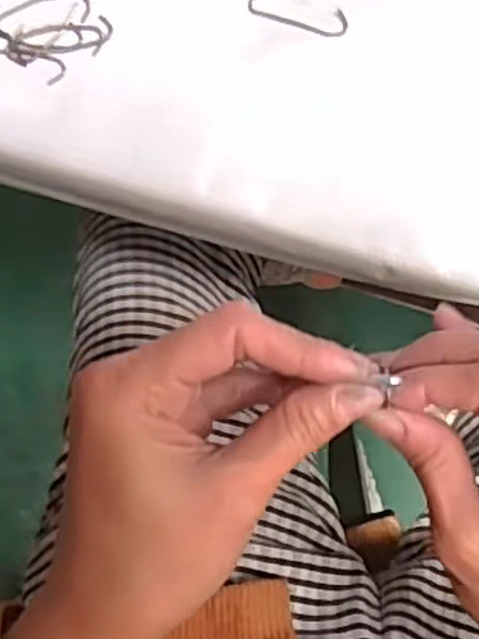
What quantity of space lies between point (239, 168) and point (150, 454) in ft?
0.498

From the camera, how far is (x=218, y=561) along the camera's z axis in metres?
0.236

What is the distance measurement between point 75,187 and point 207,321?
14.8cm

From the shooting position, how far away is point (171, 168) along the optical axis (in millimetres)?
347

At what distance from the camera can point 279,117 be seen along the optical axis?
33.9 centimetres

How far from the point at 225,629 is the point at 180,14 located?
0.283 meters

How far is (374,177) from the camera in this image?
0.337 meters

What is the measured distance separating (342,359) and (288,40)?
0.534 feet

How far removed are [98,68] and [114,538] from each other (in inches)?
8.11

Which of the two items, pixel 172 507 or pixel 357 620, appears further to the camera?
pixel 357 620

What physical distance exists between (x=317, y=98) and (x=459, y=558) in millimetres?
192

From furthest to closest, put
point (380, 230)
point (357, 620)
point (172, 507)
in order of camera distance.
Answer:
point (357, 620), point (380, 230), point (172, 507)

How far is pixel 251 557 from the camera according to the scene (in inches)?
16.57

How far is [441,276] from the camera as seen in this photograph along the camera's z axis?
0.341 metres

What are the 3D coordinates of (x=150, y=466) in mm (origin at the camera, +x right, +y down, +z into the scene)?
(-25, 42, 231)

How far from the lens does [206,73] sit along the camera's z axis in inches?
13.52

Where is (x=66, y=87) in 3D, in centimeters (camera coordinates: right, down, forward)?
(-7.2, -9.7, 35.0)

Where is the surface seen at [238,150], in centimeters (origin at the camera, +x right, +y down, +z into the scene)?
(0.0, -7.0, 34.2)

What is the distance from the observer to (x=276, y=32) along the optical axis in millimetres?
341

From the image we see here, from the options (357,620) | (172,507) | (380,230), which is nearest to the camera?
(172,507)

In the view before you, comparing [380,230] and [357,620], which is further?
[357,620]

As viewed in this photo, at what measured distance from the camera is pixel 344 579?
435 millimetres
